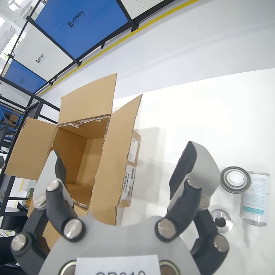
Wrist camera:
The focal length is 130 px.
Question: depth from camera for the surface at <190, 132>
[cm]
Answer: 36.4cm

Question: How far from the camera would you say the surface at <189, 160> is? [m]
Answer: 0.091m

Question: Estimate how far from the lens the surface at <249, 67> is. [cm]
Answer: 91.2cm

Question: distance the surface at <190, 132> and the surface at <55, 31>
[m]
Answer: 3.083m

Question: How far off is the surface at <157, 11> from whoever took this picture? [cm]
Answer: 172.3cm

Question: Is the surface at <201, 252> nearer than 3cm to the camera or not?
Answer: No

